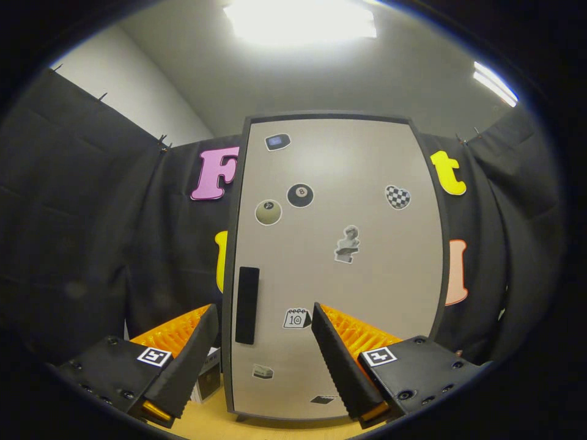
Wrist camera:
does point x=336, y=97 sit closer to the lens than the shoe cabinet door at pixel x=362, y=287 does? No
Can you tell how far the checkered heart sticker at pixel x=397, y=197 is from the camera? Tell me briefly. About 11.9 inches from the camera.
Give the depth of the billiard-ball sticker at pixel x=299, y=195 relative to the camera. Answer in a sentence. That's 12.7 inches.
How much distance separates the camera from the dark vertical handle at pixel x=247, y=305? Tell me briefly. Roughly 10.5 inches from the viewpoint.
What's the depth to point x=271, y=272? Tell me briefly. Maybe 11.4 inches.
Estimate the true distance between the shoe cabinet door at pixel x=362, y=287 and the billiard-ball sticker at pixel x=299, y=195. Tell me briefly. About 7.5 inches, straight-line.
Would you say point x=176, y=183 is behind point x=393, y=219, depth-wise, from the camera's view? Yes
